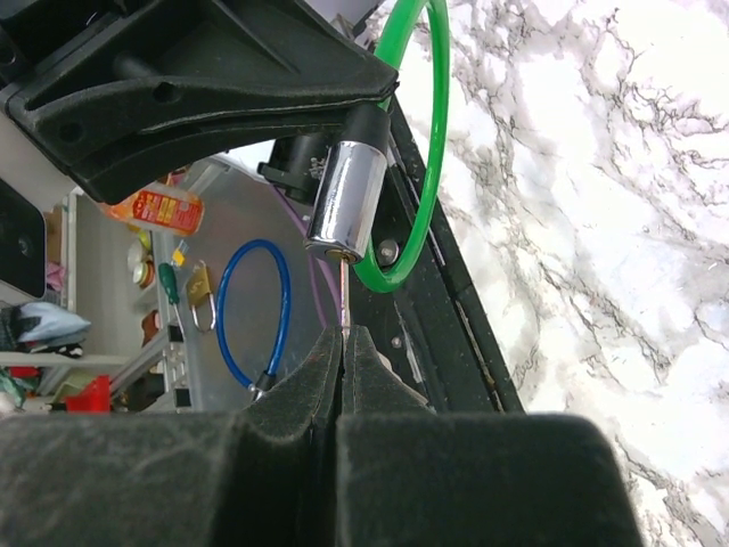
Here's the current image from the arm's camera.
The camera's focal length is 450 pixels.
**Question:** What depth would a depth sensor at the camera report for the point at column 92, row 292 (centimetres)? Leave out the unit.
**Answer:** 226.0

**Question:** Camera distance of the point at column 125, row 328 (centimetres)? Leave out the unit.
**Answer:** 225.6

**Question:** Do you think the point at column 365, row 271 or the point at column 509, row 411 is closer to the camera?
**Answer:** point at column 365, row 271

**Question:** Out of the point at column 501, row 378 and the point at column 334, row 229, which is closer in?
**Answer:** point at column 334, row 229

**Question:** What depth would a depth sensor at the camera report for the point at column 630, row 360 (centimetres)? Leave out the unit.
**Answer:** 33.9

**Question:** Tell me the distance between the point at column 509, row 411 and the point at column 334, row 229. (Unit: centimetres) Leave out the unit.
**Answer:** 31.7

